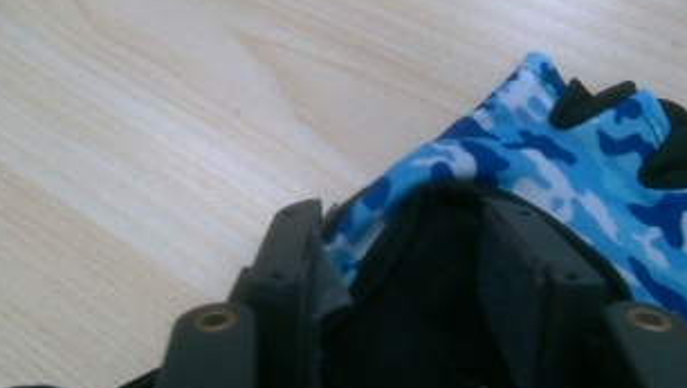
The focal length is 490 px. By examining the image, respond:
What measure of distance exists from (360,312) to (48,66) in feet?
0.426

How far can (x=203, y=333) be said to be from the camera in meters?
0.064

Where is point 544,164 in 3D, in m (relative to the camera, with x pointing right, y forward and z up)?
(0.047, 0.113, 0.007)

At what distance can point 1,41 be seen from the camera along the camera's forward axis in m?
0.158

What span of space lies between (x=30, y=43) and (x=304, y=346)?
144 millimetres

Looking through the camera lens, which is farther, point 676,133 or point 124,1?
point 124,1

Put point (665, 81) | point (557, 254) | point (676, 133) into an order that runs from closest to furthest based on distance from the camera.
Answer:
point (557, 254)
point (676, 133)
point (665, 81)

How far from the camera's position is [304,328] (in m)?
0.073

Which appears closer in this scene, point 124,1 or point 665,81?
point 665,81

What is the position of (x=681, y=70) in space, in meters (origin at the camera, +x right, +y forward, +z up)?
(0.098, 0.139, 0.036)

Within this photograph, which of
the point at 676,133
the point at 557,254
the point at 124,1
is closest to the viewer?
the point at 557,254

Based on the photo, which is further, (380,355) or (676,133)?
(676,133)

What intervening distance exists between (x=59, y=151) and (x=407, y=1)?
4.44 inches

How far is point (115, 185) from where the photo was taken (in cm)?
13.4

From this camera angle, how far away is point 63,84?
0.149 metres

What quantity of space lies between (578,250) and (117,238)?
4.36 inches

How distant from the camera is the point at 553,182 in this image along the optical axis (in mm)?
111

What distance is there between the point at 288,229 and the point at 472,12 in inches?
4.04

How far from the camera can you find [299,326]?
0.071m

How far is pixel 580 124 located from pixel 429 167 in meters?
0.045

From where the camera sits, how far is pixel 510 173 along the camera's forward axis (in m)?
0.107

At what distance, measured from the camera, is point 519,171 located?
11.0 cm

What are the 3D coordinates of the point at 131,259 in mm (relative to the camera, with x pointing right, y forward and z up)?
(-54, 125, -17)
